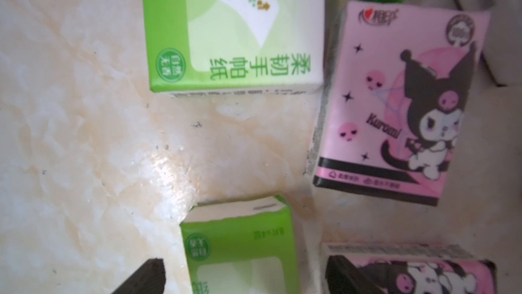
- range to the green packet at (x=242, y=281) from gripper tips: 0.004 m
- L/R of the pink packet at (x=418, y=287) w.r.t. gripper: right
